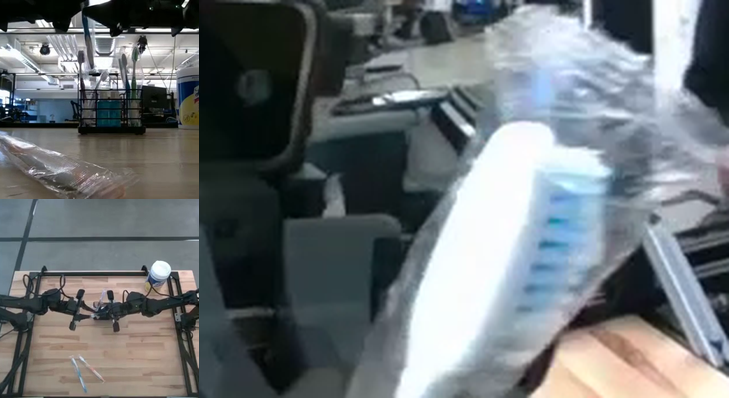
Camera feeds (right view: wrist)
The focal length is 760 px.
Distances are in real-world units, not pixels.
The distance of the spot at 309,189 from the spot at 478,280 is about 101 millimeters.
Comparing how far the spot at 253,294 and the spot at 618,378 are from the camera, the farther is the spot at 618,378.
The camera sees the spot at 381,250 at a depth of 173 millimeters.
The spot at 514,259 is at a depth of 75 millimeters.
